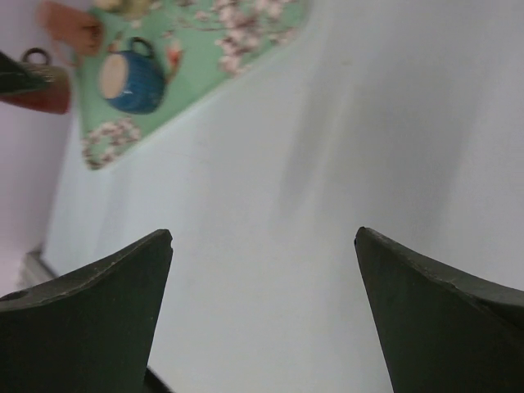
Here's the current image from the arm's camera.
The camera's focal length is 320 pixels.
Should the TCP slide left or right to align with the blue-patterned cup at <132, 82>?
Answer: Left
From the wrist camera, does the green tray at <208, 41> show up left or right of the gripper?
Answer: Left
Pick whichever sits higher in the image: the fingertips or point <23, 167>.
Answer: Point <23, 167>
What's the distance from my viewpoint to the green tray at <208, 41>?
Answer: 42.4 centimetres
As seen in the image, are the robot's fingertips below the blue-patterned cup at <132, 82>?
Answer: Yes
